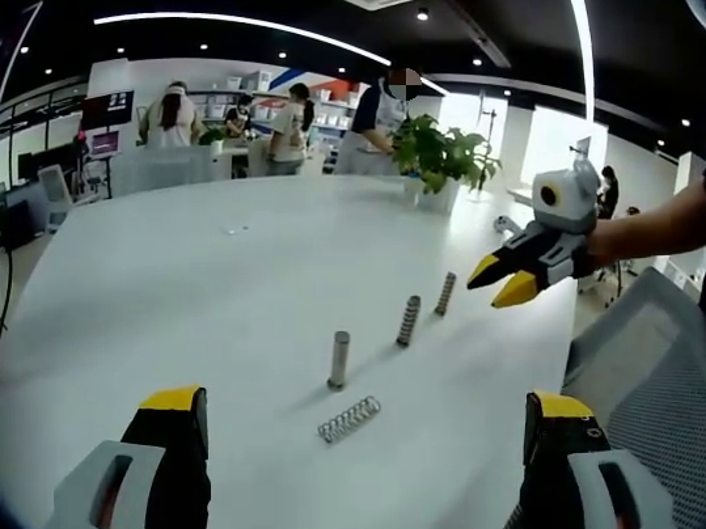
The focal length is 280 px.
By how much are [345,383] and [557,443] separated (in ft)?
0.639

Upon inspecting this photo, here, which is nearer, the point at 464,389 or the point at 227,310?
the point at 464,389

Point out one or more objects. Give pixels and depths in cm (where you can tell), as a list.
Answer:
- grey mesh chair (666,375)
- loose spring (347,419): 19.2 cm

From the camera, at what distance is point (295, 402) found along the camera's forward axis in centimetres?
20.4

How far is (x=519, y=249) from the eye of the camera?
26.9cm

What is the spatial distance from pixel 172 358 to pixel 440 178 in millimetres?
839

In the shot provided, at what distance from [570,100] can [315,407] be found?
571.0cm

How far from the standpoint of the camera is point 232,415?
0.180 meters

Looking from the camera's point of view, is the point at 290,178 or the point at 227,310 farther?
the point at 290,178

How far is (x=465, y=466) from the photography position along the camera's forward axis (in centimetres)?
15.5

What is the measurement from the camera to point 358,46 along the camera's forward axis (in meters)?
4.103

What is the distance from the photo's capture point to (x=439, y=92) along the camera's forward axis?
4950mm

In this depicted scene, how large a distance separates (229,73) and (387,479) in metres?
5.104

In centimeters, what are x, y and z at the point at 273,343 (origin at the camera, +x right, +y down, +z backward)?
(-8.1, 7.9, -26.3)

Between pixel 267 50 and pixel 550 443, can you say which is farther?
pixel 267 50

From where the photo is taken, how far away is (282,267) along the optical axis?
1.353 feet

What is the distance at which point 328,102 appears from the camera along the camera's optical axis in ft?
14.283

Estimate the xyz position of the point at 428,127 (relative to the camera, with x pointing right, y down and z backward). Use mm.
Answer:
(248, -464, -830)
